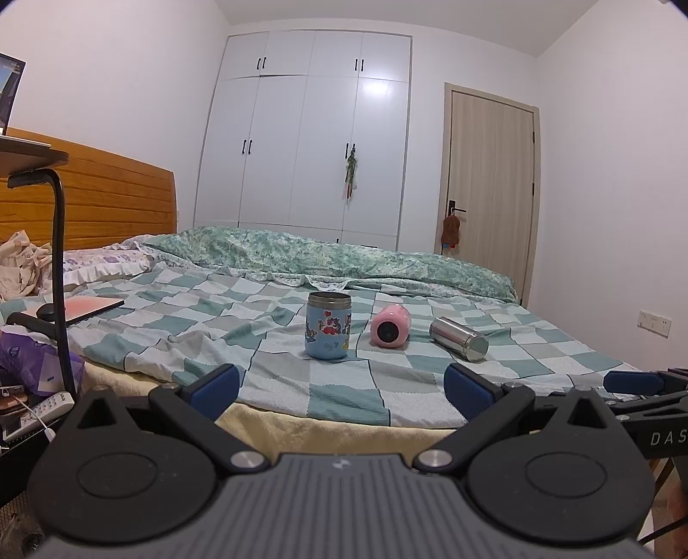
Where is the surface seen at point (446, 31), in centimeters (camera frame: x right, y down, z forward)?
(94.6, -233.3, 209.9)

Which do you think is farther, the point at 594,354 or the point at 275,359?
the point at 594,354

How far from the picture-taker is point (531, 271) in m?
2.37

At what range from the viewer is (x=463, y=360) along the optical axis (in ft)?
1.95

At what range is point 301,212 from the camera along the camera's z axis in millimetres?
2416

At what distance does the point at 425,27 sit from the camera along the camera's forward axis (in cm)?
210.7

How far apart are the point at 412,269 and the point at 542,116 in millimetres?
2262

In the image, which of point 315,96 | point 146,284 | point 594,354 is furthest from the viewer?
point 315,96

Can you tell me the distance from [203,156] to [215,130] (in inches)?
9.90

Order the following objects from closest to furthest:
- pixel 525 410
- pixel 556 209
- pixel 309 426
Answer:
pixel 525 410
pixel 309 426
pixel 556 209

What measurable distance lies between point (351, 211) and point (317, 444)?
2.19 metres

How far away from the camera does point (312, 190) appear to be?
238.8 centimetres

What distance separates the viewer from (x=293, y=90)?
2.27 metres

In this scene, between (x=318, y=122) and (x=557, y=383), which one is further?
(x=318, y=122)

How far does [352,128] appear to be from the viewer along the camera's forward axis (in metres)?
2.30

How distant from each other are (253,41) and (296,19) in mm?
443

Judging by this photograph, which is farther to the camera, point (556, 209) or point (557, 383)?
point (556, 209)

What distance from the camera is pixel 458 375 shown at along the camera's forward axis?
123mm

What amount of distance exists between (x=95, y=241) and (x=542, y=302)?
9.855 feet

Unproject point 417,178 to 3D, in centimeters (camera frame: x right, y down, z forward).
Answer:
(57.3, -84.2, 232.3)

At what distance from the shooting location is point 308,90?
2268mm

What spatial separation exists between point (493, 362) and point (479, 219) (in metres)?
2.04

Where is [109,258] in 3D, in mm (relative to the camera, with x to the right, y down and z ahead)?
(-854, -110, 944)
